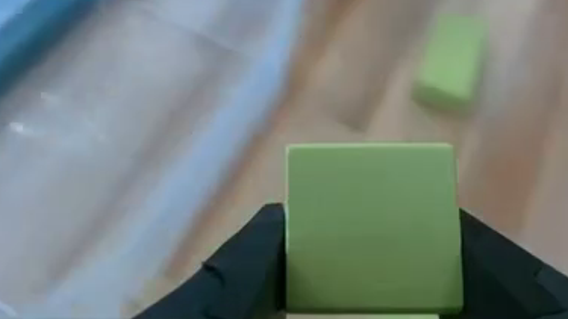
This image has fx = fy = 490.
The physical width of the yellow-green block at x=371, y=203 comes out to 3.0 centimeters.
